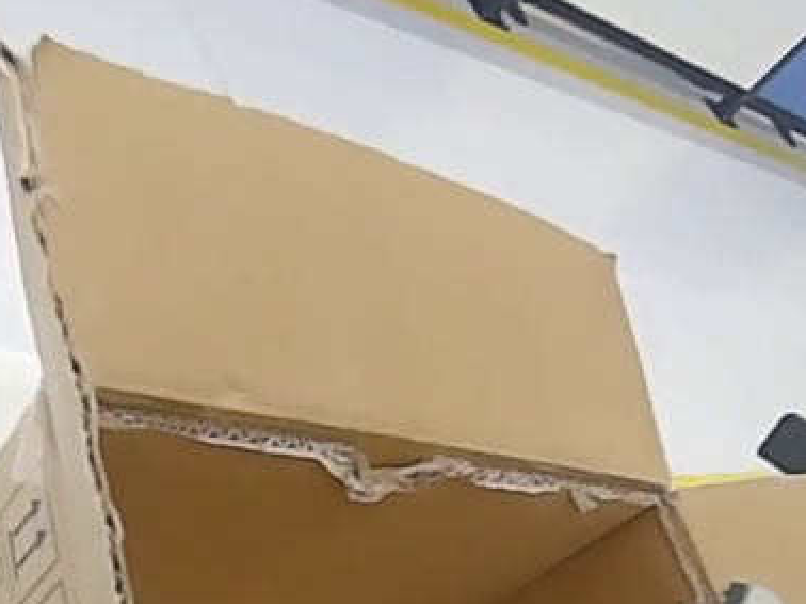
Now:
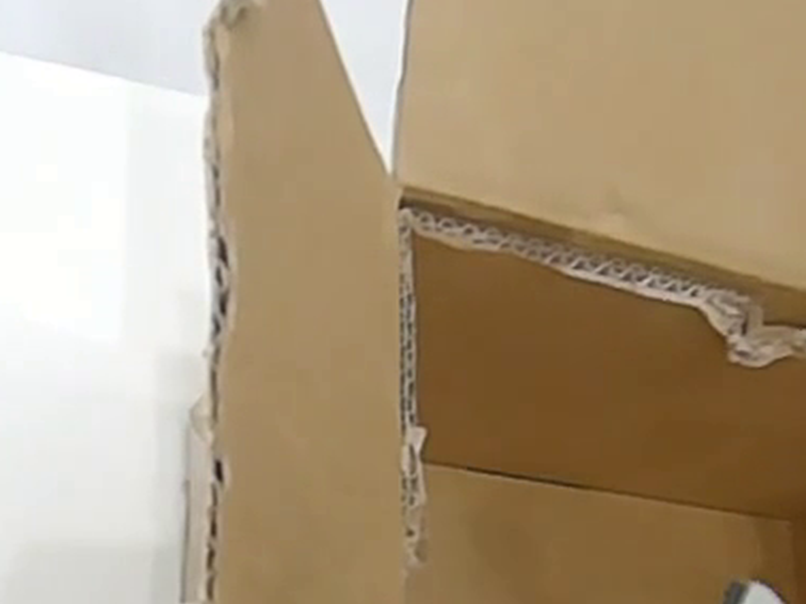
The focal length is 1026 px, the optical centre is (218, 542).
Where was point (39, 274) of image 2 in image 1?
out of view
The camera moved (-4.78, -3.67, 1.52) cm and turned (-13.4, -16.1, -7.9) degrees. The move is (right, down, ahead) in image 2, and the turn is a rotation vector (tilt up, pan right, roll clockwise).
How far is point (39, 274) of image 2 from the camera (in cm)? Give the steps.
In image 1: out of view, so can't triangulate
Depth ≈ 38.6 cm
